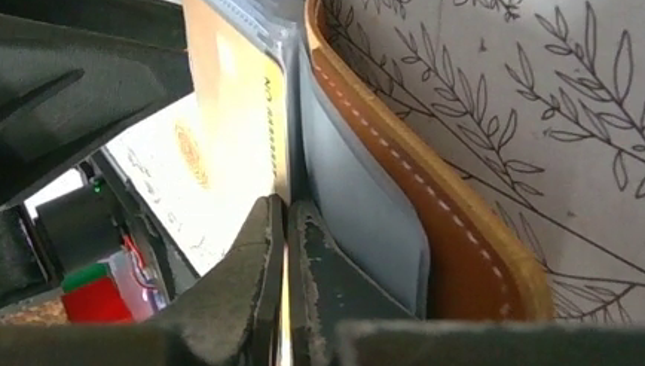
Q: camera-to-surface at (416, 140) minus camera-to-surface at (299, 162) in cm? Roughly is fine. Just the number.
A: -3
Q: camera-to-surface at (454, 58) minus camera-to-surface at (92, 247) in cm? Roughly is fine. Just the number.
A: -39
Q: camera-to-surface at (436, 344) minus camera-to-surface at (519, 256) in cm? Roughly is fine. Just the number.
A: -6
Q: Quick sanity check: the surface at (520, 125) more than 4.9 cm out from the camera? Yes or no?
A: Yes.
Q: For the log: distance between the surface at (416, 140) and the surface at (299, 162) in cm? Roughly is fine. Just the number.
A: 3
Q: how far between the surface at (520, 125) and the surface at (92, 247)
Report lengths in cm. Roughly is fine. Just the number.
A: 46
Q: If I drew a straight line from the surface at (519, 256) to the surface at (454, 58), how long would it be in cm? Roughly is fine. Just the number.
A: 4
